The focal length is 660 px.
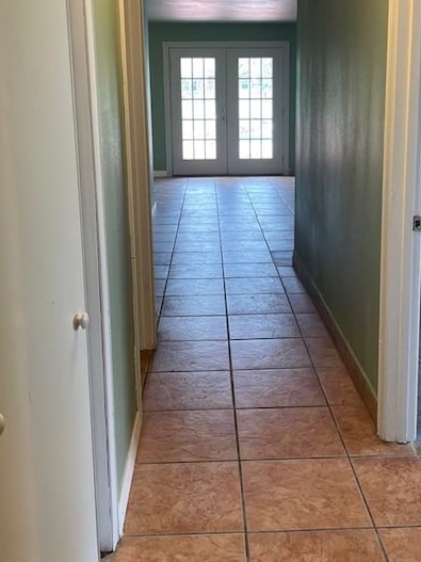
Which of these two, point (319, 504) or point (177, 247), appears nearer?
point (319, 504)

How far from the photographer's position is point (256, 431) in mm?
2839

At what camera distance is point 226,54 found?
33.3 ft

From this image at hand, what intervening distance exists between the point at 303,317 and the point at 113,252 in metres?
2.13

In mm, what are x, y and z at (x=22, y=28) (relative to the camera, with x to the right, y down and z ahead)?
(-351, -472, 1213)

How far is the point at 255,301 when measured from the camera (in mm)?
4463

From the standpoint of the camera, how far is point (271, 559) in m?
2.10

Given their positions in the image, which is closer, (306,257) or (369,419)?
(369,419)

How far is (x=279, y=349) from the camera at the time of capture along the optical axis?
12.0 feet

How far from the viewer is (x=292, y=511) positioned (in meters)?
2.31

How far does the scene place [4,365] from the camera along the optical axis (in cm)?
112

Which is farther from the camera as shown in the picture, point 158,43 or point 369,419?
point 158,43

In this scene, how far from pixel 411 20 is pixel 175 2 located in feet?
19.8

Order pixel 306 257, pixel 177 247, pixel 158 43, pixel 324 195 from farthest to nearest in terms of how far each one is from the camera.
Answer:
pixel 158 43
pixel 177 247
pixel 306 257
pixel 324 195

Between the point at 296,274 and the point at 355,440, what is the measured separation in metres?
2.40

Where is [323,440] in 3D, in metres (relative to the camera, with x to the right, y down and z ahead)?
(0.46, 0.65, 2.75)

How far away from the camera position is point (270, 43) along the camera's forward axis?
10096 mm

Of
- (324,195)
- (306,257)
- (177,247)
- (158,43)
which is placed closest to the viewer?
(324,195)

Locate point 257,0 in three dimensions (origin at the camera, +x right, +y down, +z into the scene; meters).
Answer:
(0.54, -3.27, 7.46)

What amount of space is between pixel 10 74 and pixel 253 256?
4.57m

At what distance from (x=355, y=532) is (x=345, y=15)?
2.26 meters

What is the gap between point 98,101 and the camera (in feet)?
6.17

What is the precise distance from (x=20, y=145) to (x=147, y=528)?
59.1 inches
